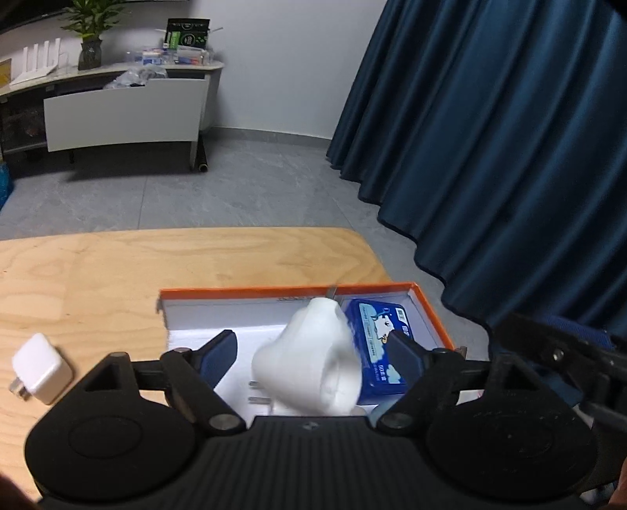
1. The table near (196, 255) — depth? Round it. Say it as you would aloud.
Twenty-nine centimetres.
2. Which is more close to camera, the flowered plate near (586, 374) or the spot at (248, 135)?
Not in frame.
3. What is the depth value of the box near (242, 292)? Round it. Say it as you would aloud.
Twenty-one centimetres.
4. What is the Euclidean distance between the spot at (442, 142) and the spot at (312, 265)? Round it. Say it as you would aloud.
Eighty-nine centimetres.
